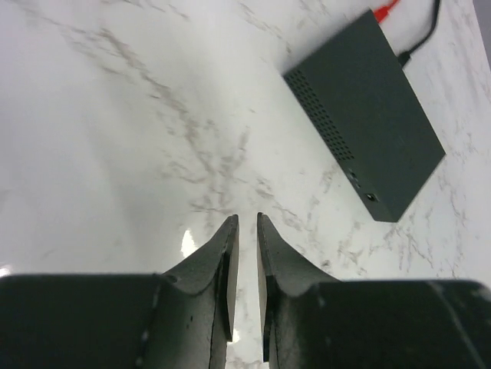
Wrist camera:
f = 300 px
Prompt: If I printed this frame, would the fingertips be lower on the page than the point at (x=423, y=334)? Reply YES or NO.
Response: NO.

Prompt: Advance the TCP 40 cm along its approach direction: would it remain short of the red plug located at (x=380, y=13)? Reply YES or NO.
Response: NO.

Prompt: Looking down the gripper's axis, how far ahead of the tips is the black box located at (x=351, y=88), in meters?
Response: The black box located at (x=351, y=88) is 0.133 m ahead.

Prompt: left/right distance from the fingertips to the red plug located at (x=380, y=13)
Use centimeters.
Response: For the red plug located at (x=380, y=13): 12.3 cm to the right.

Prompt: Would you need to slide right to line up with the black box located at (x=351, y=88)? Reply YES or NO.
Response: YES.

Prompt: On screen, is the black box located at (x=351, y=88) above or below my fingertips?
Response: In the photo, the black box located at (x=351, y=88) is above the fingertips.

